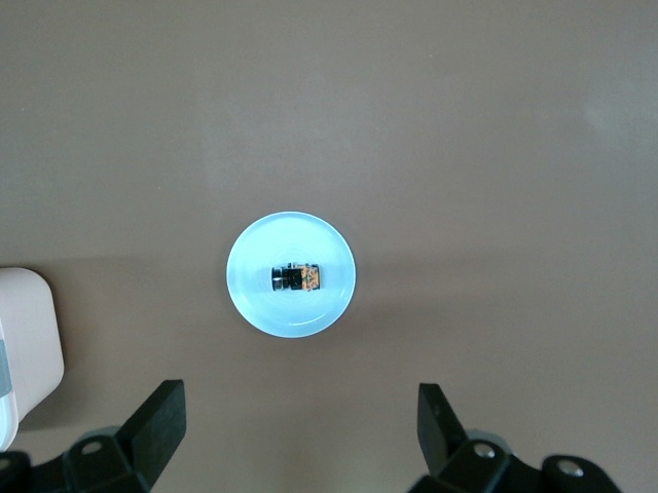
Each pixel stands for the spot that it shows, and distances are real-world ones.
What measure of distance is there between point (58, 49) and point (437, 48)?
0.523 m

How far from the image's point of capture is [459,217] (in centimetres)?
58.5

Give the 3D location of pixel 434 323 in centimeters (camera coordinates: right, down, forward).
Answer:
(15.6, 11.4, 60.5)

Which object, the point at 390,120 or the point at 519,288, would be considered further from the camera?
the point at 519,288

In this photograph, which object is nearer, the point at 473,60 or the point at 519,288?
the point at 473,60

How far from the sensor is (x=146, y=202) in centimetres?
57.0

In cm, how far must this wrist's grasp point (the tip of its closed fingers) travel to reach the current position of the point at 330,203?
43.2

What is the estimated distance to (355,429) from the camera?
0.625 m

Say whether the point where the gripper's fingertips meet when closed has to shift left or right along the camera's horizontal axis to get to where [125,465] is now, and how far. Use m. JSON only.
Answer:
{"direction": "left", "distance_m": 0.044}

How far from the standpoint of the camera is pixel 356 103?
1.836 ft

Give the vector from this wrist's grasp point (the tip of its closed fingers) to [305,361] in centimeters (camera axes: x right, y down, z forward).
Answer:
(-2.8, 11.3, 44.4)

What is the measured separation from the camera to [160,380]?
60.6cm

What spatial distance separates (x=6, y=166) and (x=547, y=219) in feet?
2.576

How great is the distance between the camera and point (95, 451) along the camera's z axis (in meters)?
0.102

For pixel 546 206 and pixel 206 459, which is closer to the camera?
pixel 546 206

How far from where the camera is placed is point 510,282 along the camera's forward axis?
23.60 inches

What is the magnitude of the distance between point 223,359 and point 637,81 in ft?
2.395

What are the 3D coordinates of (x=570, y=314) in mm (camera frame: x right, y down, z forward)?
(368, 103, 609)

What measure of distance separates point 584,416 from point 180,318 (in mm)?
654

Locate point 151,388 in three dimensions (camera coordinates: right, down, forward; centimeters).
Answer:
(-27.7, 21.7, 60.8)

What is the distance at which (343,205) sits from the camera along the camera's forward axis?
1.897 ft

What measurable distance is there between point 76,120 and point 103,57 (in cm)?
9.6

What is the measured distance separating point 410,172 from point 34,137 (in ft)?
1.754

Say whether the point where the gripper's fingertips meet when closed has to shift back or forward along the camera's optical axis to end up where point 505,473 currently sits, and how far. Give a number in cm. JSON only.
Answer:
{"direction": "back", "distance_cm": 6.7}

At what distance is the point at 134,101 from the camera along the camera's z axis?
0.552 m
